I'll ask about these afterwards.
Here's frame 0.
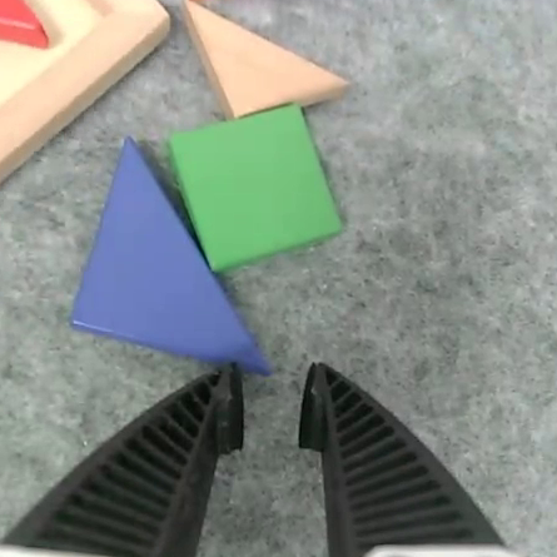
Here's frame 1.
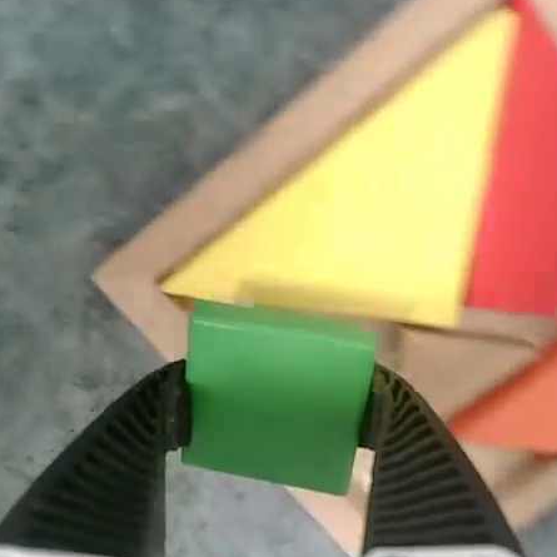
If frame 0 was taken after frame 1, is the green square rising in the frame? Yes
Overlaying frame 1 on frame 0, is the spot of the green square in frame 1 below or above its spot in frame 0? Below
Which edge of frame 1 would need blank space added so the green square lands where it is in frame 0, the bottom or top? Bottom
